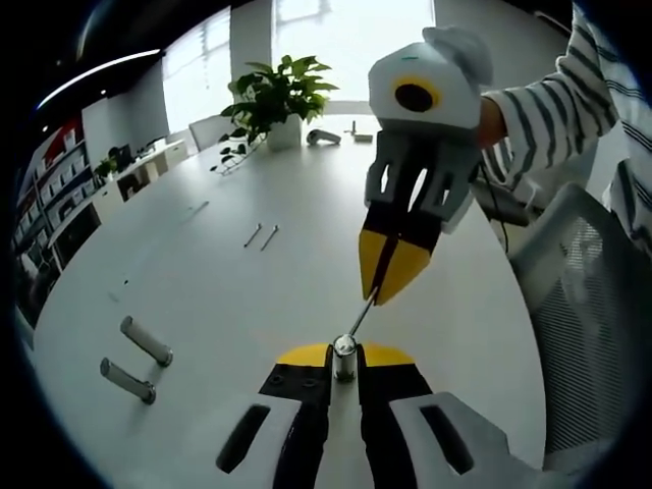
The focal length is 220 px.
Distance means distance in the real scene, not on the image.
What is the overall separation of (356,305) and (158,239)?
0.389 metres

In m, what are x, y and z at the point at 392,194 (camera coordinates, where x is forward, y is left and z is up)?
(0.144, -0.036, 0.038)

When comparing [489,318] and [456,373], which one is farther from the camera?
[489,318]

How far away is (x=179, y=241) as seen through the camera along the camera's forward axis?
0.982ft

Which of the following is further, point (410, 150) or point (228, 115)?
point (228, 115)

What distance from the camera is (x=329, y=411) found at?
133 mm

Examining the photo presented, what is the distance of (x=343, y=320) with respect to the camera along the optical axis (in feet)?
0.651

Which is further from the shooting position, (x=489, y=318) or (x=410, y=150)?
(x=489, y=318)

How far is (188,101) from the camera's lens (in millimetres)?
2126

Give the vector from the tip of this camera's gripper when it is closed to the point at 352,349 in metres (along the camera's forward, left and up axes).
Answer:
(0.003, -0.004, -0.001)

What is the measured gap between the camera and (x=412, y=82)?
89mm

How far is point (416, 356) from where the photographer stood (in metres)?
0.166

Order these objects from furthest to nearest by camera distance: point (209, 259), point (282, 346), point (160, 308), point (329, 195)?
point (329, 195)
point (209, 259)
point (160, 308)
point (282, 346)

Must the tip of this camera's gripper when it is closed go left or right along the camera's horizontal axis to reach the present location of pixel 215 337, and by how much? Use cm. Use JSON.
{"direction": "left", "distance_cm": 13.0}

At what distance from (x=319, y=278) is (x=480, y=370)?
19.6cm

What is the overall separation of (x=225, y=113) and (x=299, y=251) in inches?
24.70

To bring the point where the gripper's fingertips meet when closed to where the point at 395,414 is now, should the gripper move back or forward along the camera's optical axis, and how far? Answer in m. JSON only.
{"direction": "back", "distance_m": 0.066}

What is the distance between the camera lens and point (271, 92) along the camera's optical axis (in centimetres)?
54.2

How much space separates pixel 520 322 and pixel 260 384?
0.908 feet

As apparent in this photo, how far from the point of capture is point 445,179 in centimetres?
12.9

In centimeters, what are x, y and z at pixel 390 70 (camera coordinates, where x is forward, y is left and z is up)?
(9.1, -2.9, 10.3)

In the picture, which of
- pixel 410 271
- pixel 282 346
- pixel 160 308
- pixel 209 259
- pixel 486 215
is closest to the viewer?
pixel 410 271

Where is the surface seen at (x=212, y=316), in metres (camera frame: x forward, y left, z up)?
(0.197, 0.140, -0.073)

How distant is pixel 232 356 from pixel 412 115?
242 mm

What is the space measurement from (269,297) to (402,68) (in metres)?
0.231

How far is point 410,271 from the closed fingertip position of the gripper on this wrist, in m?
0.062

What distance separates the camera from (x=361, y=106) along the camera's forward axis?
6.278ft
